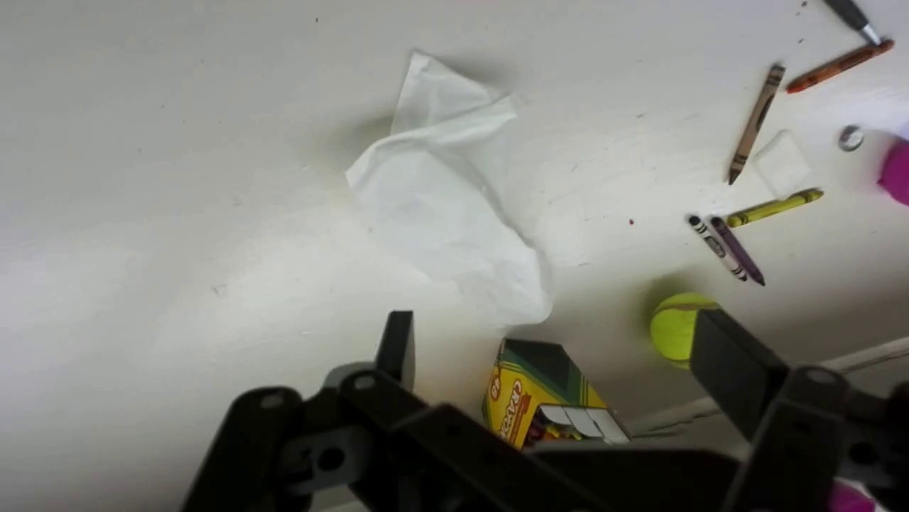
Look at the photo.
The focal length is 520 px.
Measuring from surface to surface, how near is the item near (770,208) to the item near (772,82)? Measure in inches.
1
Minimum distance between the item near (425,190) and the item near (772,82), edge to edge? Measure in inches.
7
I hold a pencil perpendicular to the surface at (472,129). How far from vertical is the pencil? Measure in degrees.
8
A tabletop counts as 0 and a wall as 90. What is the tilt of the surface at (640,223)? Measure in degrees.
0
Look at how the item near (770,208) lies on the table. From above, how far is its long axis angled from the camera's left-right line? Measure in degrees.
15
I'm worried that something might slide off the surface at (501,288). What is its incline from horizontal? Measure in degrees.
50
